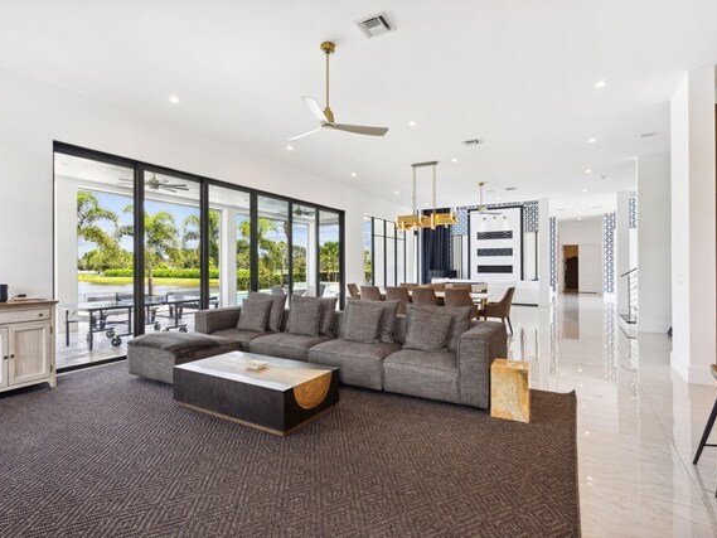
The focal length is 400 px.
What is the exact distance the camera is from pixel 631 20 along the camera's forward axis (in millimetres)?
3412

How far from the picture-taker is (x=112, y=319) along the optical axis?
217 inches

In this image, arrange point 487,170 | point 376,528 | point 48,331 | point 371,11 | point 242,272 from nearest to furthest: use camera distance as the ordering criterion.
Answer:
point 376,528, point 371,11, point 48,331, point 242,272, point 487,170

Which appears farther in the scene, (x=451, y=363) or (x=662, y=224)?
(x=662, y=224)

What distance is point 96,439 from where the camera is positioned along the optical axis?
2875mm

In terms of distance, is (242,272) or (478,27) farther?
(242,272)

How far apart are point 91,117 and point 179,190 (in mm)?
1524

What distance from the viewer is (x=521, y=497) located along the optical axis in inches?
86.3

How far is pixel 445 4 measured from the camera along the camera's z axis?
123 inches

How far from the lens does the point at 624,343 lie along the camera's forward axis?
6.65m

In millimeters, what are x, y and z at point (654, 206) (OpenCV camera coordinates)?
(5481, -1167, 7459)

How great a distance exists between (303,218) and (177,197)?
3217 millimetres

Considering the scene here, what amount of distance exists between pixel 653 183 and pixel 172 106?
27.2 ft

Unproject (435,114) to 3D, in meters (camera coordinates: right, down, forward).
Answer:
(1.05, -2.12, 5.44)

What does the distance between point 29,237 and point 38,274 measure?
414 millimetres

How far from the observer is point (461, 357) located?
138 inches

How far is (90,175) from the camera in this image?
206 inches

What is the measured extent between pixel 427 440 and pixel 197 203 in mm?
5251

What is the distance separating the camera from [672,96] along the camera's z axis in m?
5.05

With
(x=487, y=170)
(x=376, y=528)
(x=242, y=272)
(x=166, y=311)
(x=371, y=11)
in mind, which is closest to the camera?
(x=376, y=528)

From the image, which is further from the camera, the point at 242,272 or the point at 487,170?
the point at 487,170

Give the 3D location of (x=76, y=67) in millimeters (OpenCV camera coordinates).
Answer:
(-2944, -2101, 4067)

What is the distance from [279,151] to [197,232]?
82.5 inches
